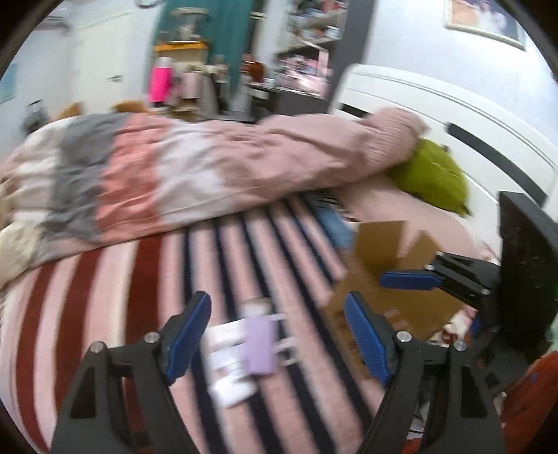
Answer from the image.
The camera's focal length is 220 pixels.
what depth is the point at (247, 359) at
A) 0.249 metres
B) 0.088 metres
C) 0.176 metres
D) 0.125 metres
A
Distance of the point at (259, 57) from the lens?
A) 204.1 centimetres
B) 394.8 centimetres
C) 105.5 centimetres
A
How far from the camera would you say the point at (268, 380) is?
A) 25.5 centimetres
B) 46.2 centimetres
A
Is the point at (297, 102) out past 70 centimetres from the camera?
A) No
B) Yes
B
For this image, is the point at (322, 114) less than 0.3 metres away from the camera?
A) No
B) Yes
A
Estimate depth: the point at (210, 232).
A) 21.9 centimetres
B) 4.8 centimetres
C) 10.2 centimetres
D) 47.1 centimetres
D
